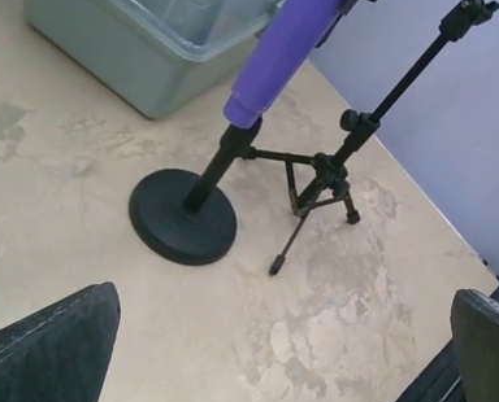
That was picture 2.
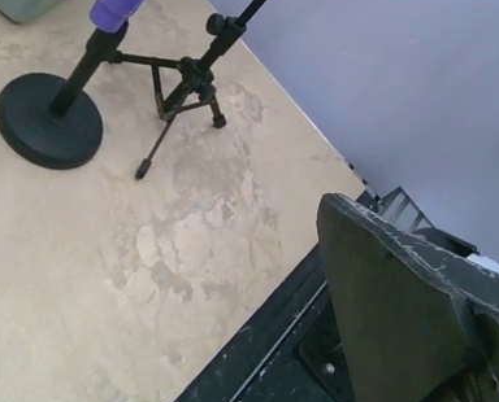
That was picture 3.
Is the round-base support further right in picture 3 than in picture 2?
no
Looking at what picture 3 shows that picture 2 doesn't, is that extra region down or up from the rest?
down
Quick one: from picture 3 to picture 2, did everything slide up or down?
down
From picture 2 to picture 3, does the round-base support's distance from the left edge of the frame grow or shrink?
shrink
